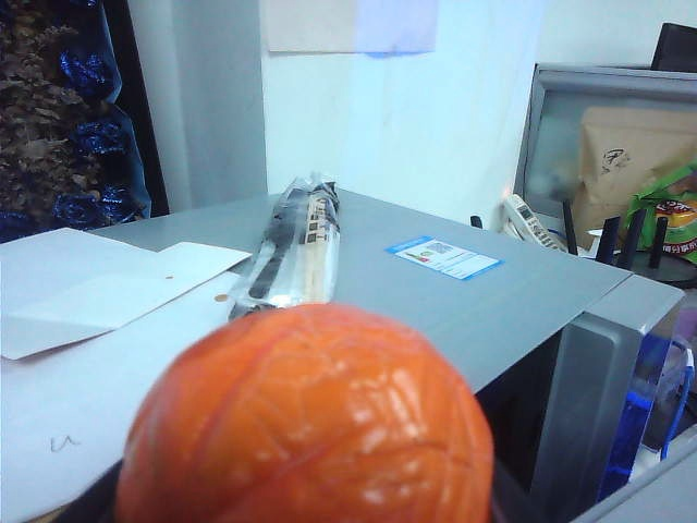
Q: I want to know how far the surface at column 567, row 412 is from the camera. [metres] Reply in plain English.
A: Seen from the camera, the surface at column 567, row 412 lies at a depth of 0.272 metres.
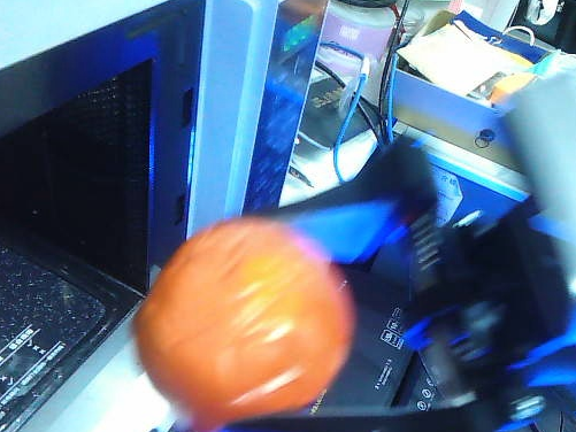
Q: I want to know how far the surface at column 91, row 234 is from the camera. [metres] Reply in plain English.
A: Seen from the camera, the surface at column 91, row 234 lies at a depth of 0.363 metres.
